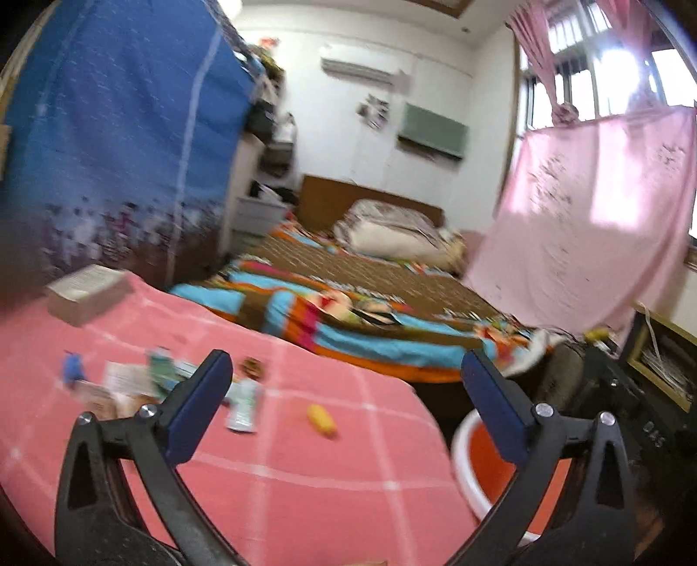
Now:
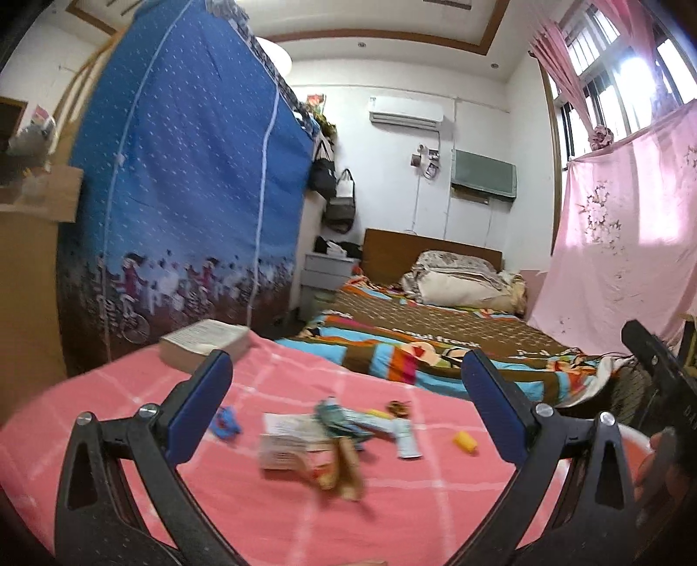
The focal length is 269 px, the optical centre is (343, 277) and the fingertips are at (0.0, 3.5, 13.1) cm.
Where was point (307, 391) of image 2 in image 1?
[162, 340]
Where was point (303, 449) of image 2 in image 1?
[110, 402]
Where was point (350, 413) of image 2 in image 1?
[189, 368]
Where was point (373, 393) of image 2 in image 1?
[234, 347]
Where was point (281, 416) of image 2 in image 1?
[125, 366]
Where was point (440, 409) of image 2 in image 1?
[305, 372]
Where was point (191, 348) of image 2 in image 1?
[66, 296]
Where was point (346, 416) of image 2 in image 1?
[185, 371]
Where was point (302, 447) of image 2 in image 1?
[111, 400]
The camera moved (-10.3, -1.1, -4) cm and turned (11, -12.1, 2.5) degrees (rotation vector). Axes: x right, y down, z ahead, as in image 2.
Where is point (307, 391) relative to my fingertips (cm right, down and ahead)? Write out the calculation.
In image 1: (162, 340)
Lens distortion: too large to triangulate
Depth ~ 30.8 cm
Right of the camera ~ -4.4 cm
Down from the camera ~ 14.0 cm
From the fingertips = (right, down, depth) - fingertips = (-4.4, 14.0, 30.8) - (0.0, 3.5, 13.1) = (-4.4, 10.5, 17.7) cm
Between the fingers? no
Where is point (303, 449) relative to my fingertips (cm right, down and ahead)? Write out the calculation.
In image 1: (110, 402)
Lens distortion: too large to triangulate
Depth ~ 17.6 cm
Right of the camera ~ -3.1 cm
Down from the camera ~ 13.3 cm
From the fingertips = (right, down, depth) - fingertips = (-3.1, 13.3, 17.6) - (0.0, 3.5, 13.1) = (-3.1, 9.8, 4.5) cm
Between the fingers? no
